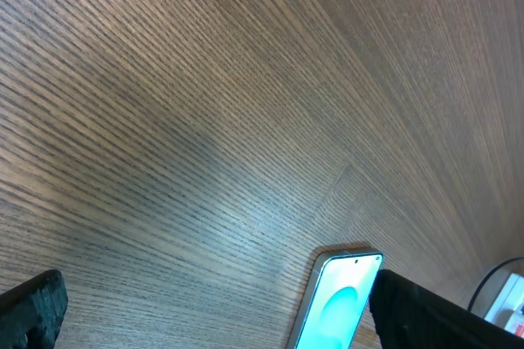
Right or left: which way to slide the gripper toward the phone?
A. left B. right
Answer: B
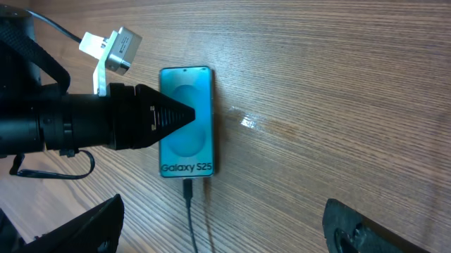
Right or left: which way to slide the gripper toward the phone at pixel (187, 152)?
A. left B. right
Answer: A
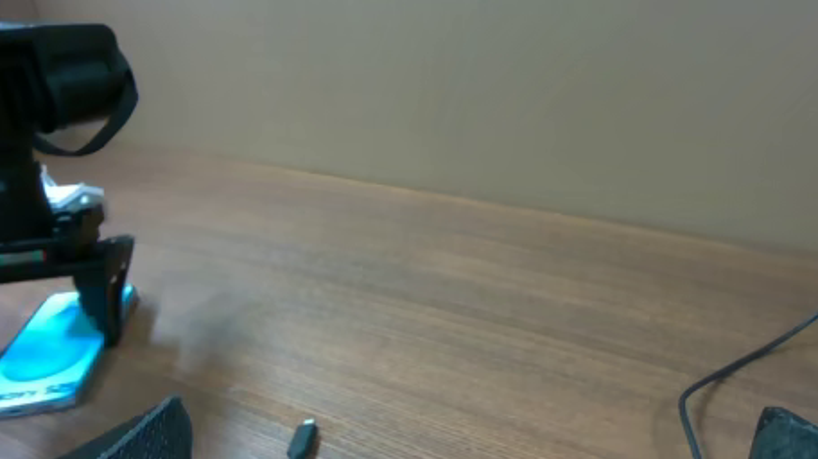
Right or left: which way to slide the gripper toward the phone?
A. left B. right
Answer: A
